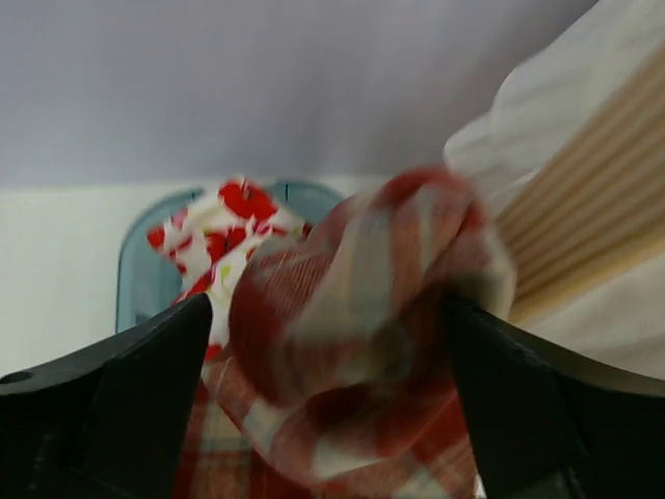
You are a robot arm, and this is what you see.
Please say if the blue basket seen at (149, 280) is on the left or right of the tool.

left

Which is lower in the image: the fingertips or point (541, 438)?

point (541, 438)

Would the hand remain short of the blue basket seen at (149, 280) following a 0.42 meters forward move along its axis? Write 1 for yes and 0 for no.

0

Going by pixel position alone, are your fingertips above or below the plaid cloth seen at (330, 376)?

above

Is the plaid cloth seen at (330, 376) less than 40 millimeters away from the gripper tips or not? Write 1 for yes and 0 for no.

1

